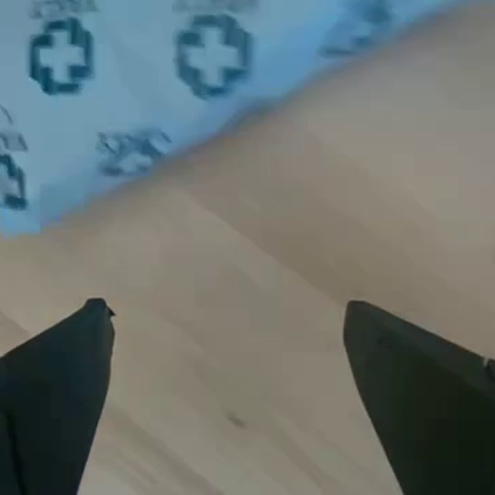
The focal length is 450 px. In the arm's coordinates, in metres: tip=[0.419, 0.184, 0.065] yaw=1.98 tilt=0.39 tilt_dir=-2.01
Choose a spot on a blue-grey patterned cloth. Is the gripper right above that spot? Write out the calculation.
Blue-grey patterned cloth: pixel (73, 88)
Going straight down, the gripper lands at: (268, 281)
Gap right in the image ≈ -0.056 m
Gap up in the image ≈ 0.066 m
Image right, in the arm's axes = (cos(yaw), sin(yaw)) = (cos(1.98), sin(1.98)) = (-0.398, 0.917)
Image up, in the arm's axes = (-sin(yaw), cos(yaw)) = (-0.917, -0.398)
Move = gap right · image right + gap up · image up = -0.056 · (-0.398, 0.917) + 0.066 · (-0.917, -0.398) = (-0.038, -0.078) m
New position = tip + move = (0.419, 0.184) + (-0.038, -0.078) = (0.381, 0.106) m
Distance to move = √((-0.038)² + (-0.078)²) = 0.087 m
Lined up (within 0.02 m)? 0.087 ≥ 0.02, so no
